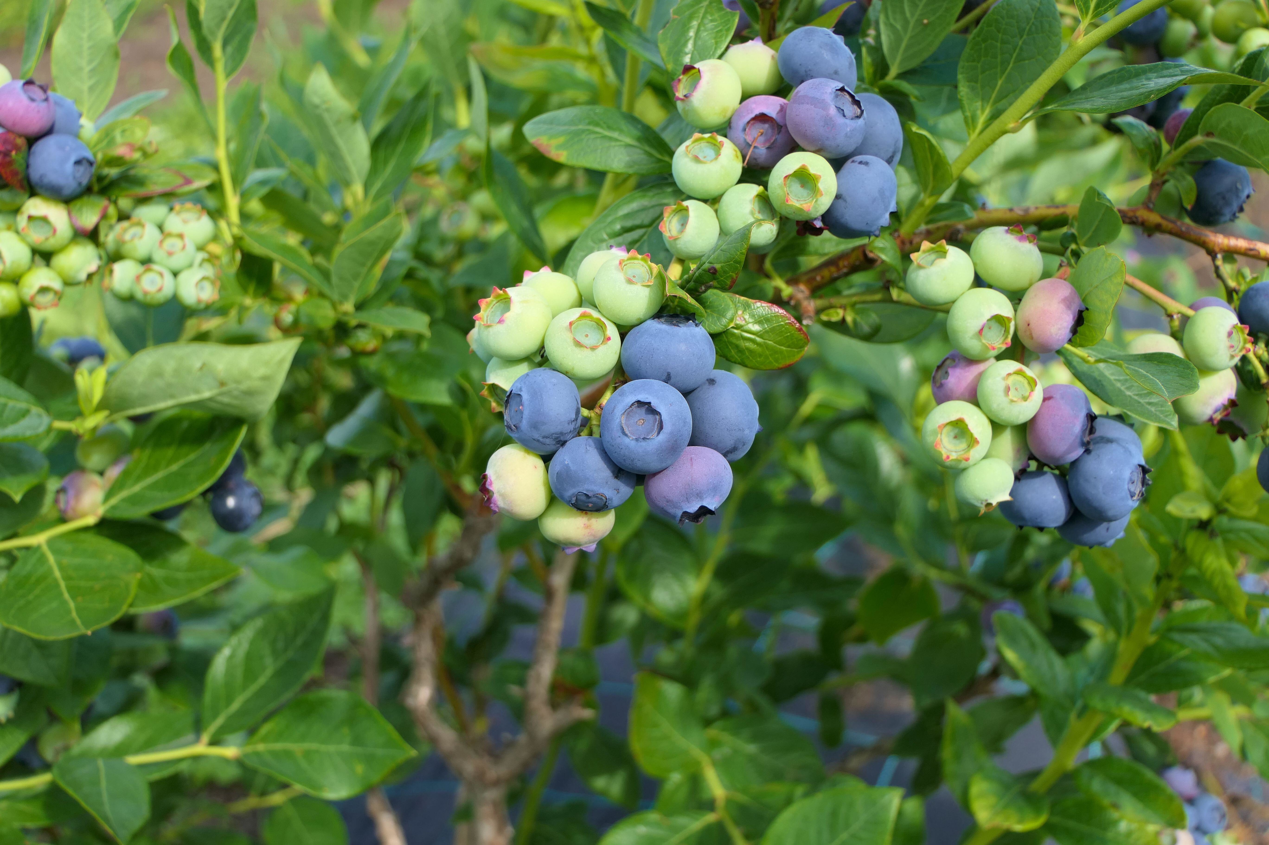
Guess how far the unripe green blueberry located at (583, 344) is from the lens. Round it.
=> Approximately 20 cm.
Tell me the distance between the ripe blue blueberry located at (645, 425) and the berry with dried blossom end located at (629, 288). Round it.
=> They're about 2 cm apart.
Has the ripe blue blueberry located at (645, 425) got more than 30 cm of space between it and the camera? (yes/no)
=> no
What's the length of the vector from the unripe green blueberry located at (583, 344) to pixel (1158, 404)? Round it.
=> Best guess: 10 cm.
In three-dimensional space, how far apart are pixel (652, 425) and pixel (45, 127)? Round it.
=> 17 cm
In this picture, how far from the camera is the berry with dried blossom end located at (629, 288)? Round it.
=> I'd estimate 20 cm.
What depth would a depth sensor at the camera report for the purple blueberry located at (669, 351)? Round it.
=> I'd estimate 20 cm.
